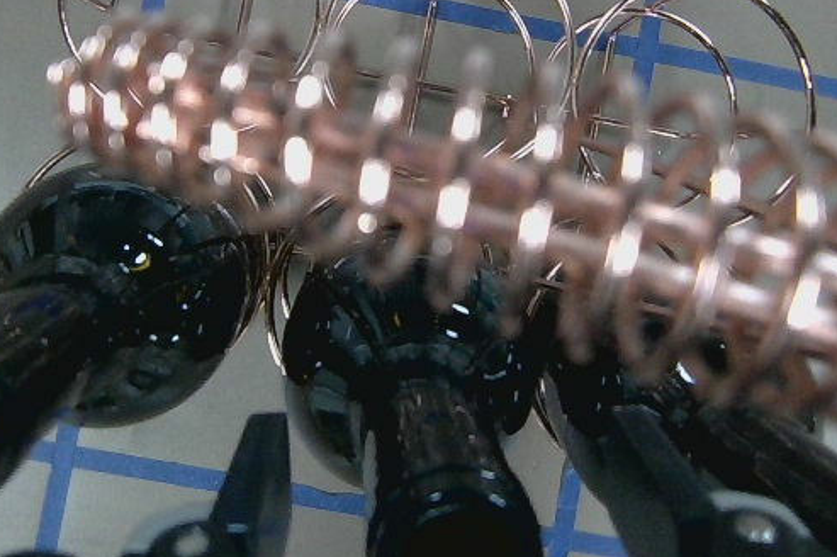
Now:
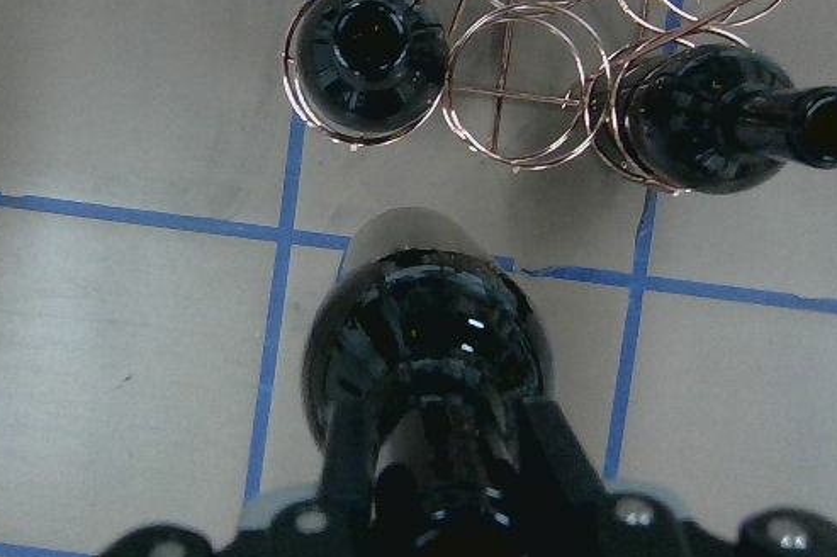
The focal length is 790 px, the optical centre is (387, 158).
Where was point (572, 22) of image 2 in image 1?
hidden
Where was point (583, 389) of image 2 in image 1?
out of view
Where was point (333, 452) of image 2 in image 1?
on the gripper
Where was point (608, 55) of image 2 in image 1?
hidden
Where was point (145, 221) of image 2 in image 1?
out of view
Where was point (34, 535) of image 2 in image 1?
out of view
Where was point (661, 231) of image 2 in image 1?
hidden
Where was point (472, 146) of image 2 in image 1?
hidden
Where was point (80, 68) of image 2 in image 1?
out of view
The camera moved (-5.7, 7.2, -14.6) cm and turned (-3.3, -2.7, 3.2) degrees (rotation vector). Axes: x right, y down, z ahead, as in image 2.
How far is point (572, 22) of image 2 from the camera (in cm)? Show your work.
Same point in image 1: hidden, so can't triangulate
Estimated depth ≈ 52.2 cm
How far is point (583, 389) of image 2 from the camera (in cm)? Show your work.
Same point in image 1: out of view, so can't triangulate
Estimated depth ≈ 53.3 cm
